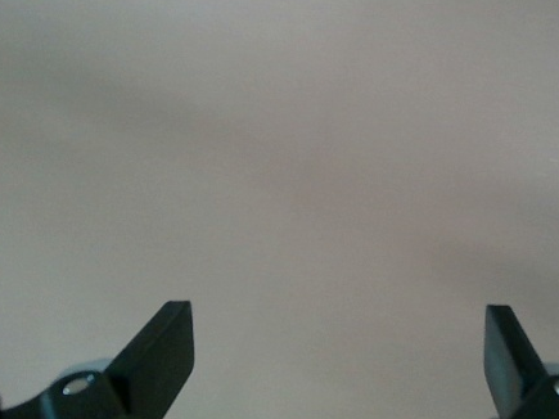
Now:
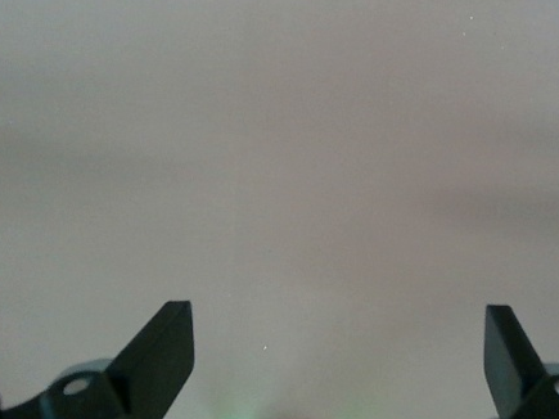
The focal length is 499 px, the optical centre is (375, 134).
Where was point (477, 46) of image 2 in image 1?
[555, 190]
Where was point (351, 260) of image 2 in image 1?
[366, 366]
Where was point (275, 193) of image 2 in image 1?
[309, 277]
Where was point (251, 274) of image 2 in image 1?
[260, 350]
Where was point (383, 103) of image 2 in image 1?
[444, 219]
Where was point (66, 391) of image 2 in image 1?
on the gripper
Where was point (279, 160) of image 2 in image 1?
[323, 246]
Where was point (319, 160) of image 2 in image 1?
[363, 257]
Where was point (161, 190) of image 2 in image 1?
[197, 242]
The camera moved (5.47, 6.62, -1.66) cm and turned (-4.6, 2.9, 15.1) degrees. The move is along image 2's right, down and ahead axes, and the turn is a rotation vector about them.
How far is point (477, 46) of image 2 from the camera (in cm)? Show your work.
Same point in image 1: (555, 190)
Lens distortion: small
With the camera's turn undone = (555, 190) rotated by (4.6, -2.9, -15.1) degrees = (530, 105)
Disparity in y = 105 - 46 = 59 px
Pixels from centre = 105 - 134 = -29 px
Depth = (focal length * move down - pixels from centre * move ahead) / disparity = (499 * 6.62 - (-29) * (-1.66)) / 59 = (3303.38 - 48.14) / 59 = 3255.24 / 59 = 55.2 cm
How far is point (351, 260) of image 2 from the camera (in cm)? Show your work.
Same point in image 1: (366, 366)
Lens distortion: small
With the camera's turn undone = (366, 366) rotated by (4.6, -2.9, -15.1) degrees = (395, 317)
Disparity in y = 317 - 260 = 57 px
Pixels from centre = 317 - 134 = 183 px
Depth = (focal length * move down - pixels from centre * move ahead) / disparity = (499 * 6.62 - 183 * (-1.66)) / 57 = (3303.38 - (-303.78)) / 57 = 3607.16 / 57 = 63.3 cm
